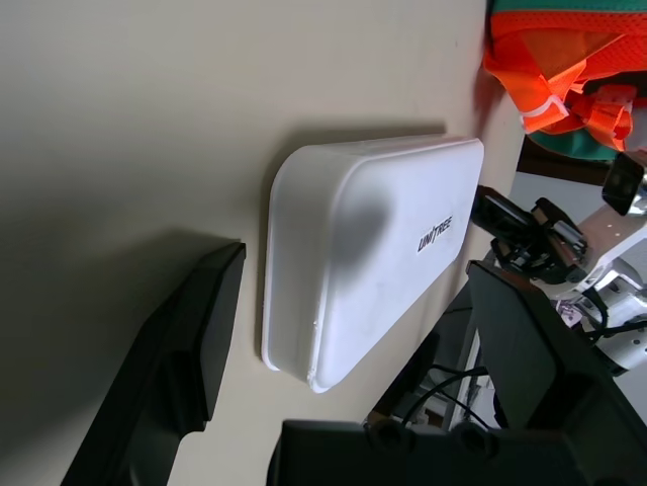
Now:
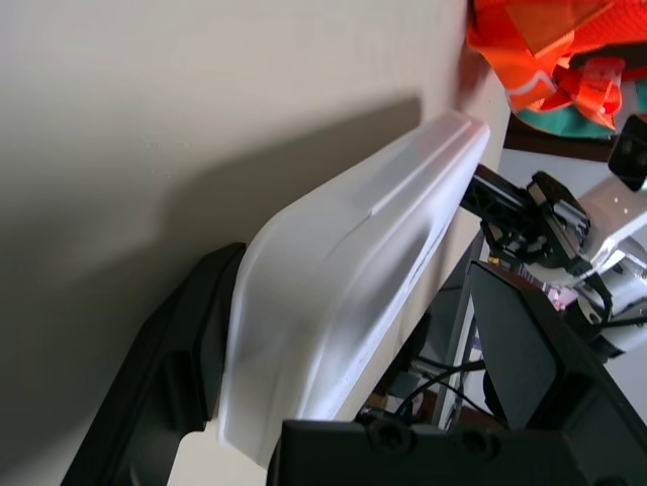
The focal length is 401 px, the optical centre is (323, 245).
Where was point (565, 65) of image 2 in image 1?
[579, 91]
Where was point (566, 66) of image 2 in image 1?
[580, 91]
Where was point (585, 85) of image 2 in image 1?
[597, 110]
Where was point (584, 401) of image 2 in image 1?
on the gripper
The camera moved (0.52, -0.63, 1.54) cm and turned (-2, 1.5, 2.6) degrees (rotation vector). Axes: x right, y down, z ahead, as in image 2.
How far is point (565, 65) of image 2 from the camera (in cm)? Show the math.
Match in image 1: (579, 91)
Lens distortion: small
With the camera's turn undone = (579, 91) rotated by (2, -1.5, -2.6) degrees = (561, 66)
Disparity in x = 561 − 565 = -4 px, too small to triangulate
Depth by eye ≈ 27.8 cm
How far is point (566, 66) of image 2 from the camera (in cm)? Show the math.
Match in image 1: (580, 91)
Lens distortion: small
With the camera's turn undone = (580, 91) rotated by (2, -1.5, -2.6) degrees = (562, 66)
Disparity in x = 562 − 566 = -4 px, too small to triangulate
Depth by eye ≈ 27.9 cm
